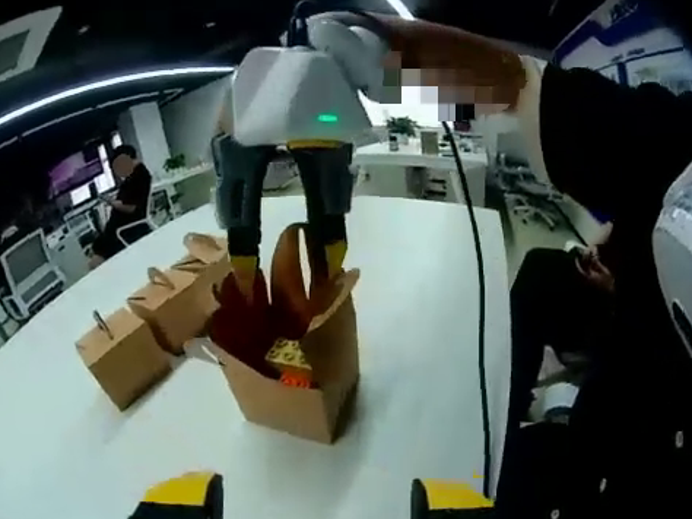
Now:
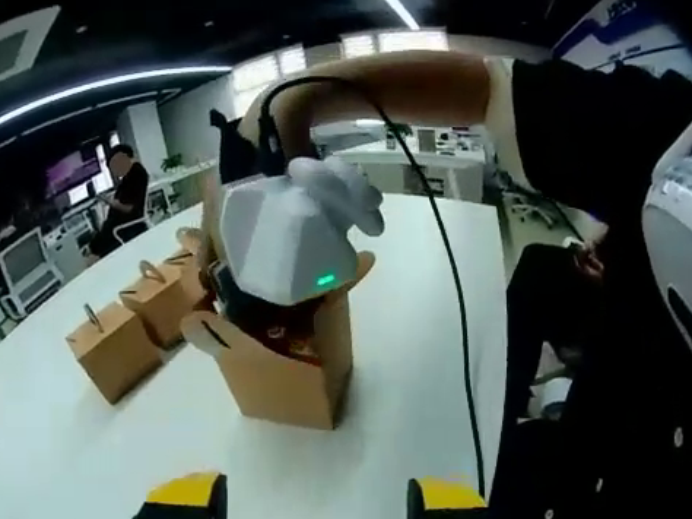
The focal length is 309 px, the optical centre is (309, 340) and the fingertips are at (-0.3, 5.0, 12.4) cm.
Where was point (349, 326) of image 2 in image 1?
[356, 335]
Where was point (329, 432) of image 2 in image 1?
[330, 444]
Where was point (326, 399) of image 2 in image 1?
[325, 418]
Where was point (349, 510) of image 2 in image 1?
out of view
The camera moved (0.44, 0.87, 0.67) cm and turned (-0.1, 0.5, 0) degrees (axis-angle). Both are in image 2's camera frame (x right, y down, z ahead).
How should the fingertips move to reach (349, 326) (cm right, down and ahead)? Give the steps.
In image 1: (356, 335)
Lens distortion: small
Corrected for the turn = (356, 335) rotated by (0.1, -0.5, 0) degrees = (353, 334)
Disparity in y = 334 - 326 = 8 px, too small to triangulate
Depth ≈ 30.4 cm
Right of the camera = (x - centre x) × depth / focal length = (349 - 309) × 30.4 / 309 = 3.9 cm
Down from the camera = (y - centre y) × depth / focal length = (326 - 340) × 30.4 / 309 = -1.4 cm
From the fingertips = (right, down, depth) - fingertips = (3.9, -1.4, 30.4) - (-0.3, 5.0, 12.4) = (4.2, -6.4, 18.0) cm
Between the fingers? no
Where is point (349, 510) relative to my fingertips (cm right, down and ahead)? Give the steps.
In image 1: out of view, so can't triangulate
Depth ≈ 21.5 cm
Right of the camera ≈ 3.2 cm
Down from the camera ≈ 13.4 cm
From the fingertips = (right, down, depth) - fingertips = (3.2, 13.4, 21.5) - (-0.3, 5.0, 12.4) = (3.5, 8.4, 9.1) cm
Between the fingers? no
